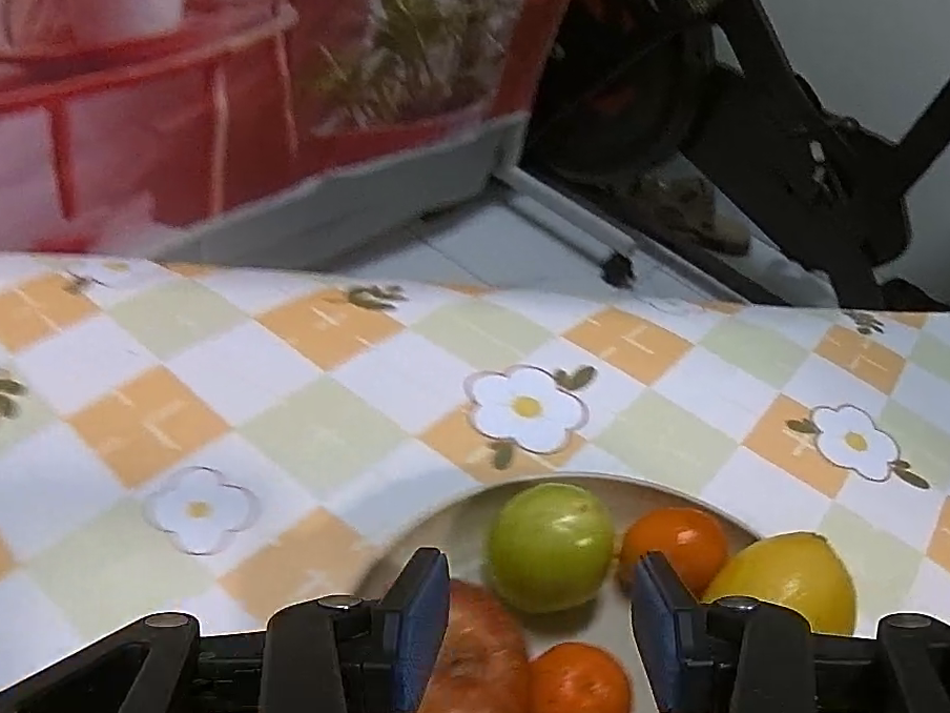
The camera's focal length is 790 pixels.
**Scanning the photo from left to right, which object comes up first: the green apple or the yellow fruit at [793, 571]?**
The green apple.

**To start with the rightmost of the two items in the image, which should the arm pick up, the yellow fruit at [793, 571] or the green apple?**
The yellow fruit.

